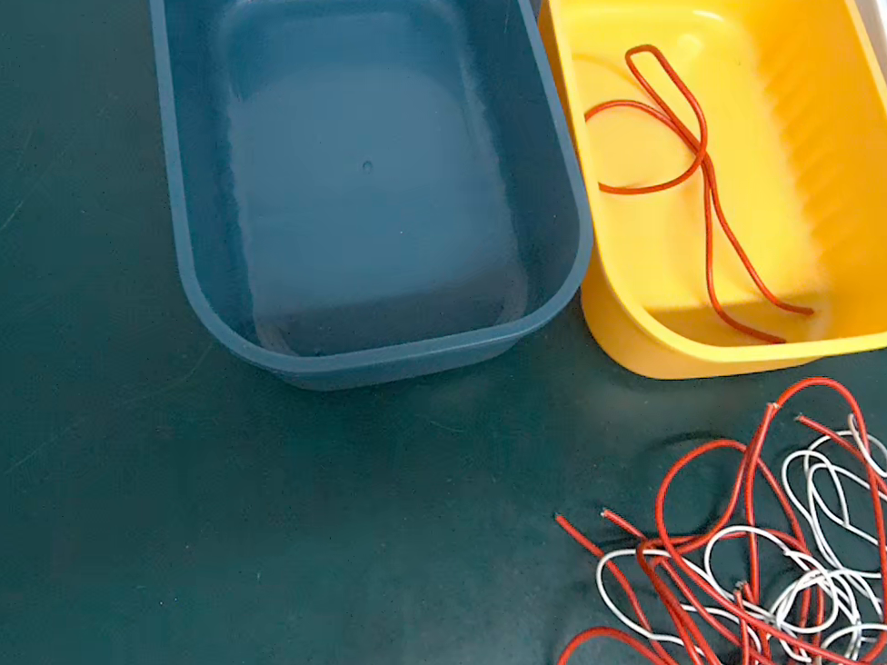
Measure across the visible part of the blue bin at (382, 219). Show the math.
Physical size: about 16.3 cm
Edges: (164, 137), (555, 91)
Size in pixels = sqrt((555 - 164)^2 + (137 - 91)^2) = 394 px
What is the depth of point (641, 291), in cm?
32.0
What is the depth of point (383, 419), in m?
0.286
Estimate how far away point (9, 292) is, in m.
0.280
